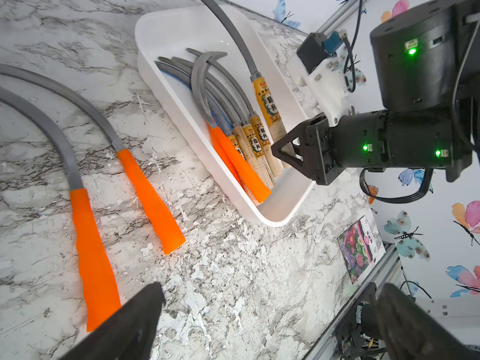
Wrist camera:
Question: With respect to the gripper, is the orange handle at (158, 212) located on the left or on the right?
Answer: Left!

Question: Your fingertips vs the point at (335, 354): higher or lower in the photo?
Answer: In the photo, the fingertips appear higher than the point at (335, 354).

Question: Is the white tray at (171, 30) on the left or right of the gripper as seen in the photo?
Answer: Left, no doubt.

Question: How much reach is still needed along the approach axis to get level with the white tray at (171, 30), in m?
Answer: 0.354 meters ahead.

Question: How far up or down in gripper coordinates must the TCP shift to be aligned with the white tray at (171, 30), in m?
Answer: It's 0.116 meters up.

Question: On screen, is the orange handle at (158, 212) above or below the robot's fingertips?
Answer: The orange handle at (158, 212) appears above the robot's fingertips in the image.

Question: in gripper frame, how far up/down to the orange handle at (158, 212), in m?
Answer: Shift 0.095 meters down.

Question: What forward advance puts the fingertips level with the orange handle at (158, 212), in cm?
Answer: Looks like 17.6 centimeters.

